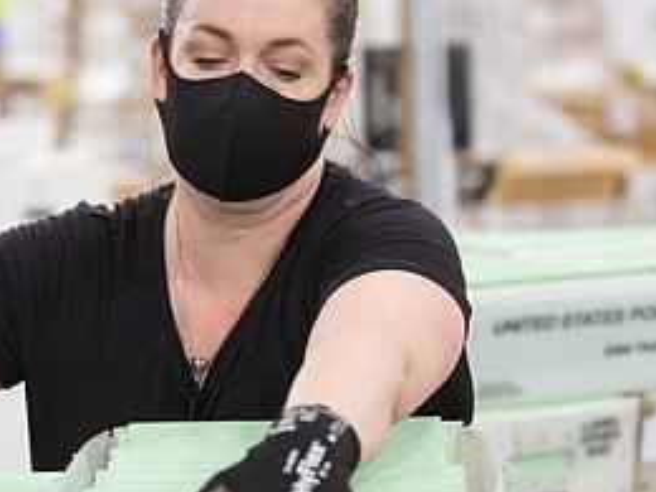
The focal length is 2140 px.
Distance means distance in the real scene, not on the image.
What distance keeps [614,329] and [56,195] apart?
11.7ft

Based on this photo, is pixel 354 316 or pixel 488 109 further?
pixel 488 109

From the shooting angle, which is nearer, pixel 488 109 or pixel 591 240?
pixel 591 240

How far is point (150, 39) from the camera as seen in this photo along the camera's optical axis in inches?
97.5

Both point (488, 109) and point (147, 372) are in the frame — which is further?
point (488, 109)

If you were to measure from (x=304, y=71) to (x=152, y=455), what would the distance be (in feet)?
1.69

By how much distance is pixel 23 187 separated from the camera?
672 cm

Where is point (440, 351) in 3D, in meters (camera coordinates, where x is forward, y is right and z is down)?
(2.20, 0.11, 0.11)

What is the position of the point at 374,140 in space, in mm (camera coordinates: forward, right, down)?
(7076, 153, -350)

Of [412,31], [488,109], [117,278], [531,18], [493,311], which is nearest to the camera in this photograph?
[117,278]

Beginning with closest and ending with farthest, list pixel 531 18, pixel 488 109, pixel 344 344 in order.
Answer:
1. pixel 344 344
2. pixel 488 109
3. pixel 531 18

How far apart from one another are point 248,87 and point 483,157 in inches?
342

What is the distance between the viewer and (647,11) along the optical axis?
23.5 metres

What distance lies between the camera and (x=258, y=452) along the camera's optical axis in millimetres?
1761

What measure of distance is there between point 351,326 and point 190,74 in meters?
0.36

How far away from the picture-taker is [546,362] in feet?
11.4

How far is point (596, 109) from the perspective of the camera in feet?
47.4

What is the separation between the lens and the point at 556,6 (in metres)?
14.4

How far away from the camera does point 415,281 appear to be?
2.24m

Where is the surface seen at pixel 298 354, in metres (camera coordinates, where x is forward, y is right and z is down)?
(2.38, -0.03, 0.12)

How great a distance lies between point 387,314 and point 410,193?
3023mm

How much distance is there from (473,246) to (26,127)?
3.51 m

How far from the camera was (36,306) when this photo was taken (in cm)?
249
